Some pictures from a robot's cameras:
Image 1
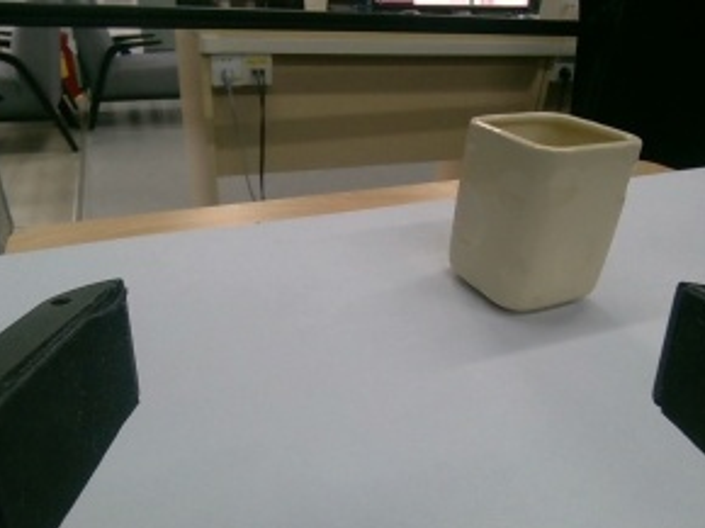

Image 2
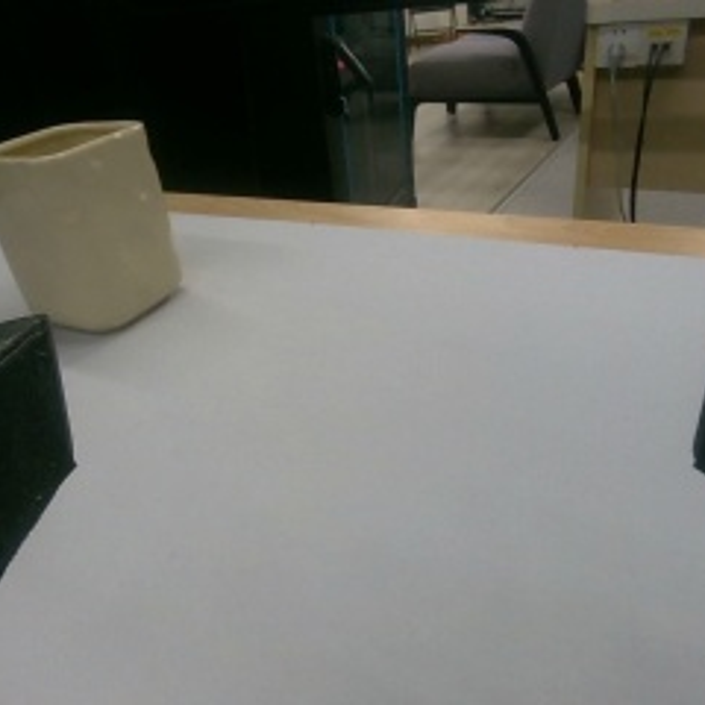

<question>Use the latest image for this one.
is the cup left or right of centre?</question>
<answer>left</answer>
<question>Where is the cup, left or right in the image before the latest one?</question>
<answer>right</answer>
